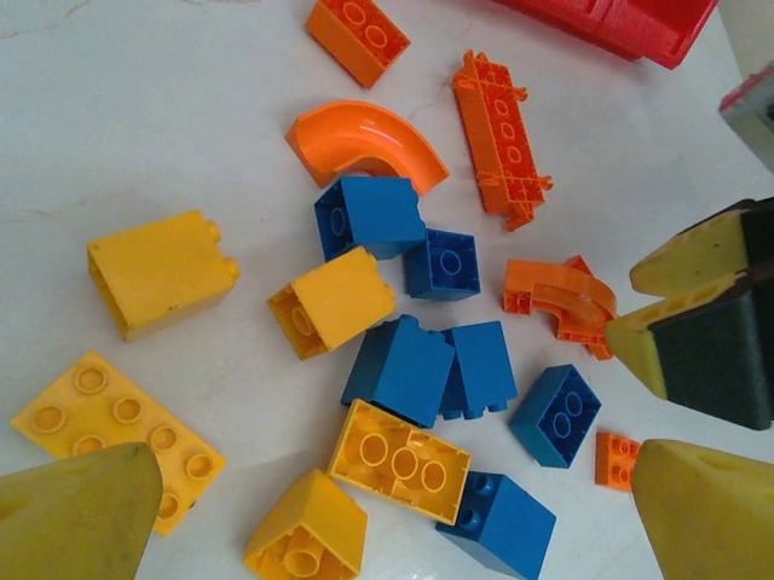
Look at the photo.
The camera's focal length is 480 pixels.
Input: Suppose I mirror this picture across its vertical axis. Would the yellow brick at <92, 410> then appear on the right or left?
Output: right
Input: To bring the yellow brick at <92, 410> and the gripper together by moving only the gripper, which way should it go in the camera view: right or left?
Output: left
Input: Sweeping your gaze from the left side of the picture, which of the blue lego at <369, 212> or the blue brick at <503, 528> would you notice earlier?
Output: the blue lego
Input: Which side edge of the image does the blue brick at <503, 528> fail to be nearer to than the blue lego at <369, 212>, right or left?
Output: left
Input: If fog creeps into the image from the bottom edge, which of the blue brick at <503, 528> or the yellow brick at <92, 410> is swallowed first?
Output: the blue brick
